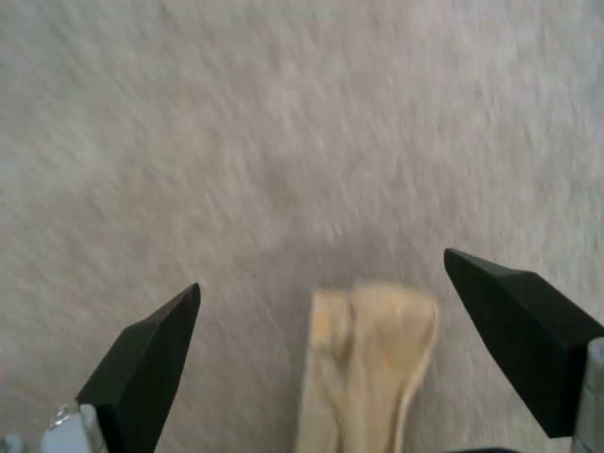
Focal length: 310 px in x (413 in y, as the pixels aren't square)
(1) Where along the depth axis is the point at (x=134, y=199), counting from the camera?
Solution: 196 mm
(2) Estimate the camera's range to the point at (x=258, y=228).
Solution: 202 mm
(3) dist the point at (x=258, y=228) to the point at (x=231, y=120)?
Solution: 63 mm
(4) Who's closer to the camera, the point at (x=548, y=138) or the point at (x=160, y=130)?
Solution: the point at (x=160, y=130)
(5) What's the depth to the point at (x=231, y=120)?
Solution: 218 mm
(6) does the point at (x=161, y=175) exceed 350 mm in distance from the camera
Yes or no?
Solution: no
(7) i need the depth for the point at (x=103, y=413)
Solution: 72 mm
